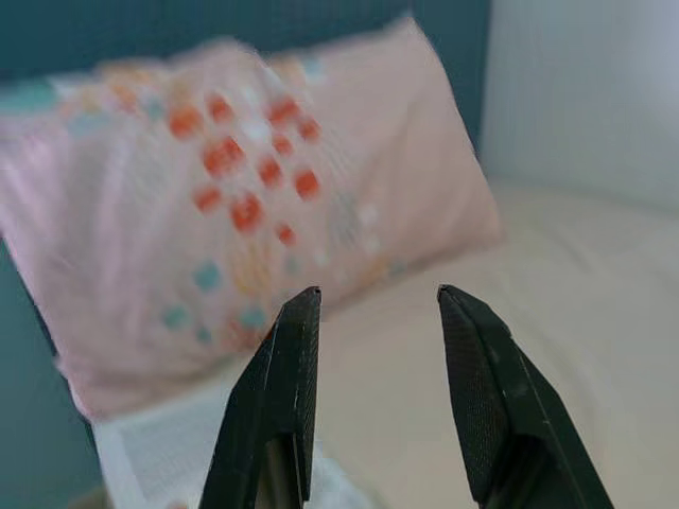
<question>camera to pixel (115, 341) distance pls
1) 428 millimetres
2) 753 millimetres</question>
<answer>1)</answer>
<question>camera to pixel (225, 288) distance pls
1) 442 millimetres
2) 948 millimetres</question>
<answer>1)</answer>
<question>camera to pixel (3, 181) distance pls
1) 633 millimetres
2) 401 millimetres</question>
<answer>2)</answer>
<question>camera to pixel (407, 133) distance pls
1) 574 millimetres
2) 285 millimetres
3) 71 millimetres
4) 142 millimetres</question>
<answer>1)</answer>
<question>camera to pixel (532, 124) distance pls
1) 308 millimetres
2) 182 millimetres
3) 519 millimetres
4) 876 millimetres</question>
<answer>4)</answer>
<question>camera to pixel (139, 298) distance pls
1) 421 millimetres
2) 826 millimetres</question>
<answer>1)</answer>
